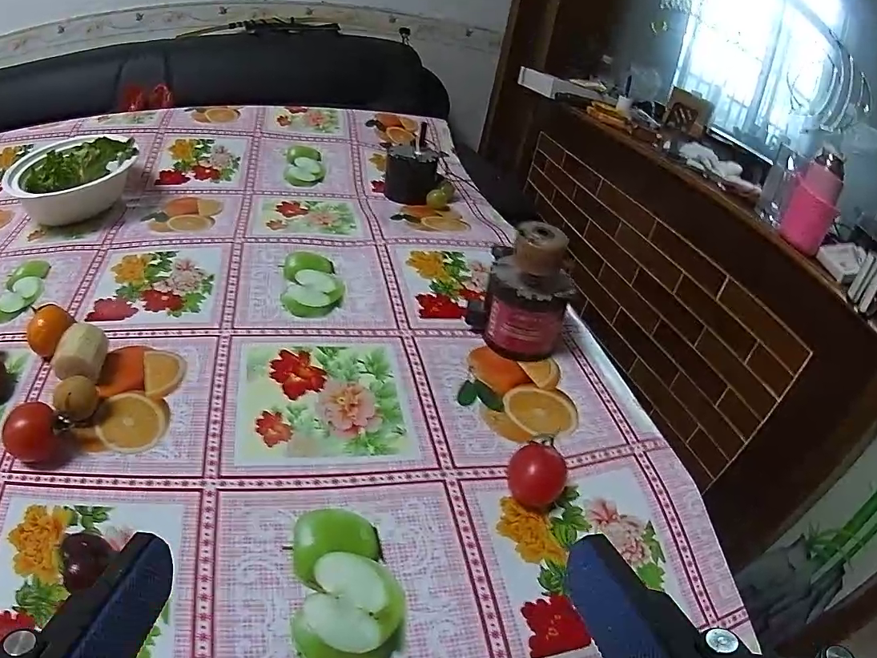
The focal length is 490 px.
### Could you tell me the width of the tomato seen at <534, 473>, in m? Roughly is fine. Just the number.
0.03

